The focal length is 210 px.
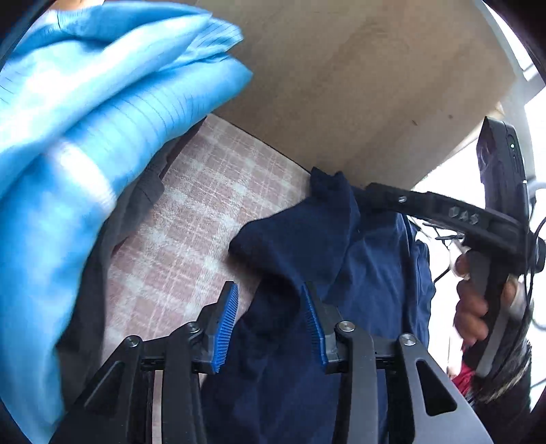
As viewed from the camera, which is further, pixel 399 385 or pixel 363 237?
pixel 363 237

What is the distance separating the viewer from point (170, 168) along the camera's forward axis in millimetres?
186

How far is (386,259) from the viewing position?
0.875ft

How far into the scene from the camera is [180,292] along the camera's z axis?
14.9cm

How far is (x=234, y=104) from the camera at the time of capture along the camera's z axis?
246 millimetres

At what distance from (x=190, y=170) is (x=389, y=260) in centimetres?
28.6

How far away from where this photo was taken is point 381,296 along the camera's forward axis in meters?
0.236

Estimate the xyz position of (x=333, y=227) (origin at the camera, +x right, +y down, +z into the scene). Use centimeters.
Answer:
(6.6, -0.4, 21.3)

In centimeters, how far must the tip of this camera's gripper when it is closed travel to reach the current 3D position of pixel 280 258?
4.2

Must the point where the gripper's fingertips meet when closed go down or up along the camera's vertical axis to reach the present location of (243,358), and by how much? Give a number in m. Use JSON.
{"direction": "down", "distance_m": 0.058}

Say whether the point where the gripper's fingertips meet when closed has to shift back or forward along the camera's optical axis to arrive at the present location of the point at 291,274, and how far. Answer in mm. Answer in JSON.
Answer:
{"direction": "forward", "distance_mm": 35}

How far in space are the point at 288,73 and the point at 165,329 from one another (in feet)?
0.969

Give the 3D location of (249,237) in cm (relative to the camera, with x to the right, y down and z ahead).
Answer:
(-1.8, 0.5, 17.5)

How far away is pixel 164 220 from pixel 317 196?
0.558 feet

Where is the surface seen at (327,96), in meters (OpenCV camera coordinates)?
(0.073, -0.174, 0.225)

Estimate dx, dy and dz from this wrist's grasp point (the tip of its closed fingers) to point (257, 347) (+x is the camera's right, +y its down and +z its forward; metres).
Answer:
(-0.010, 0.053, 0.011)

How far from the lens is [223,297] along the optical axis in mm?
103

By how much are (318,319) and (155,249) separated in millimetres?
133

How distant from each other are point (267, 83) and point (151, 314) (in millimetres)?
278

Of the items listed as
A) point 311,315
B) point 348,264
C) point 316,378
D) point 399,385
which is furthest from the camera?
point 348,264

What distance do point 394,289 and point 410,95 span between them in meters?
0.277

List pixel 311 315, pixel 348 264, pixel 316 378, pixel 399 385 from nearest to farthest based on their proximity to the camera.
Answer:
1. pixel 399 385
2. pixel 311 315
3. pixel 316 378
4. pixel 348 264

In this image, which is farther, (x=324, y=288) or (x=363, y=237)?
(x=363, y=237)

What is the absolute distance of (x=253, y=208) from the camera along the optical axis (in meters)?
0.221

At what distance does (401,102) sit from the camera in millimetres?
211

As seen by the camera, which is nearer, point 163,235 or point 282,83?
point 163,235

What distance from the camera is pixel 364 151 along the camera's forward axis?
28.5 centimetres
